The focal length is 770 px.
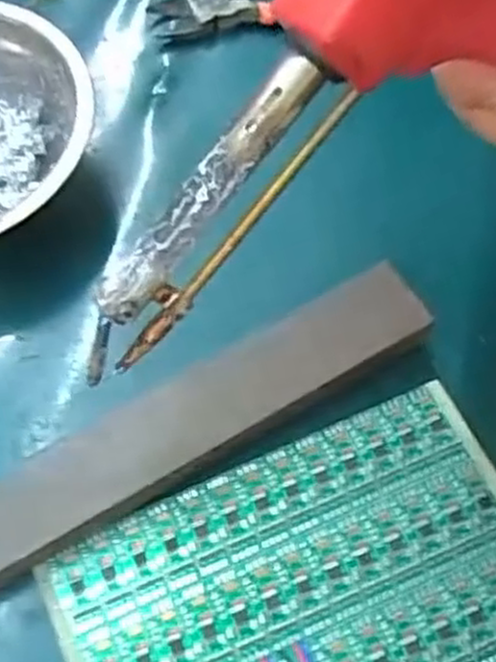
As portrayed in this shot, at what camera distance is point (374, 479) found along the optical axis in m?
0.28

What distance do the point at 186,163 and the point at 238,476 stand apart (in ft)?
0.48

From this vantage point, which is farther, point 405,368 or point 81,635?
point 405,368

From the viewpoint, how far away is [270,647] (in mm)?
252

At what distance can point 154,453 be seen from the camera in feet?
0.86

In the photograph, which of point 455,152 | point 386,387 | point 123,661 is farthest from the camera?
point 455,152

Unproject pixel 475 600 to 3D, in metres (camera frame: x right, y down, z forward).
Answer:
(0.077, 0.092, 0.262)

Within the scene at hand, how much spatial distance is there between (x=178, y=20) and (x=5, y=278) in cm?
15.3

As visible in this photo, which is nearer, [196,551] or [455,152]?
[196,551]

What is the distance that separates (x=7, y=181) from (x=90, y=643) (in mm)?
195

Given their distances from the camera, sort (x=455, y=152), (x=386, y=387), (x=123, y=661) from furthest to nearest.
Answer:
(x=455, y=152)
(x=386, y=387)
(x=123, y=661)

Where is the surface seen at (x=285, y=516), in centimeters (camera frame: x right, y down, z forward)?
(1.3, 6.7, 27.2)

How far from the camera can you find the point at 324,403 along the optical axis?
0.966 ft

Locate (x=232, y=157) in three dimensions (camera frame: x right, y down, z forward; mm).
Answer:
(-5, -44, 202)

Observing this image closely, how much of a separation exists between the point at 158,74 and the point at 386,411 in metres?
0.19

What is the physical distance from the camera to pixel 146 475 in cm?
25.9

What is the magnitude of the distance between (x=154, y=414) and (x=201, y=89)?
0.17 meters

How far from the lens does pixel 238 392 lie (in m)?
0.28

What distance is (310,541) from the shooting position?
0.883 ft

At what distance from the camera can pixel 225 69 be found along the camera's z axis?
1.229 feet

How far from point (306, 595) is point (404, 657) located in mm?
37

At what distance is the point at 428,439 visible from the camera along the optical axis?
28.8cm

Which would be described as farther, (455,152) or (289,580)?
(455,152)
